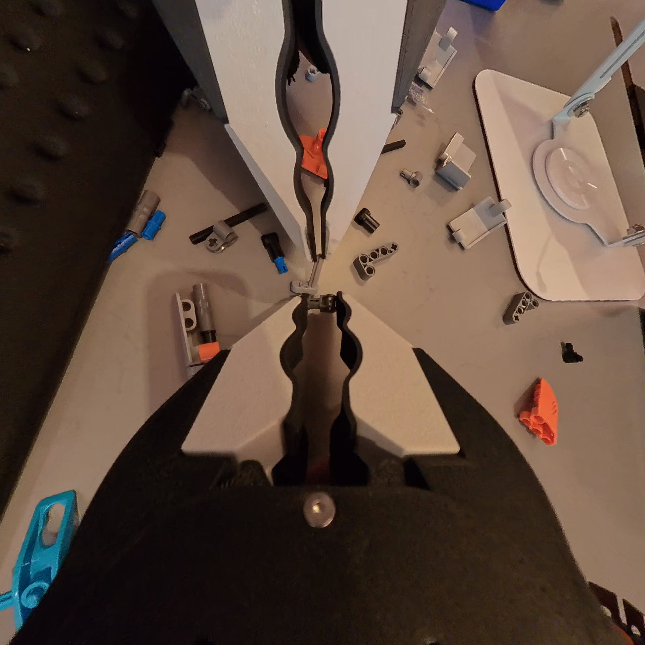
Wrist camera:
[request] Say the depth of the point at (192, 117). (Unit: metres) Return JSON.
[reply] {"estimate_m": 0.158}
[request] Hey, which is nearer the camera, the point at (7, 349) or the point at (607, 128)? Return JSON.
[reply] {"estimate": "point at (7, 349)"}
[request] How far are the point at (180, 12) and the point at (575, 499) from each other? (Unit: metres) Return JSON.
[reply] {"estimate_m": 0.319}
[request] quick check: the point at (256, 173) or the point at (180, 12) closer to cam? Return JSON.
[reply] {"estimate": "point at (180, 12)"}
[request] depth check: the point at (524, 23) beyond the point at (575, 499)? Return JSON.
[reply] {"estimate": true}
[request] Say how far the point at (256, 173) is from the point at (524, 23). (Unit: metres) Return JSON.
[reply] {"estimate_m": 0.416}
